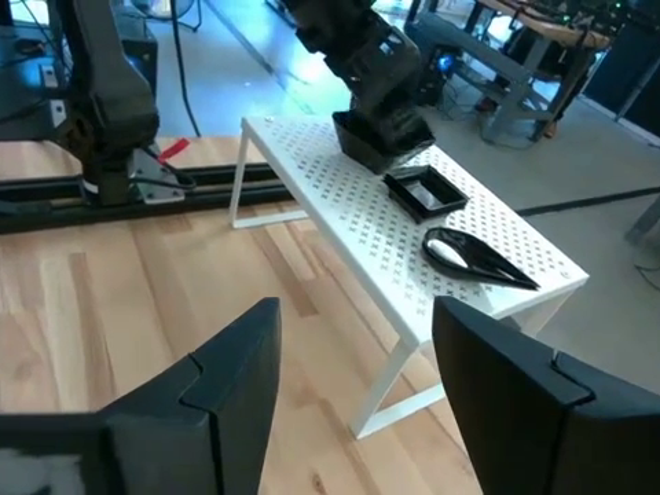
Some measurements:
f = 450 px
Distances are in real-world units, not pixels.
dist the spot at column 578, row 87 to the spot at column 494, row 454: 4.3 metres.
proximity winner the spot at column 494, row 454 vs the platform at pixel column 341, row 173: The spot at column 494, row 454.
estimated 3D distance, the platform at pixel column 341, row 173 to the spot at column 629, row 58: 5.0 metres.
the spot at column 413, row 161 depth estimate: 0.5 metres.
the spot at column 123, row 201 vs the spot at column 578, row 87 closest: The spot at column 123, row 201.
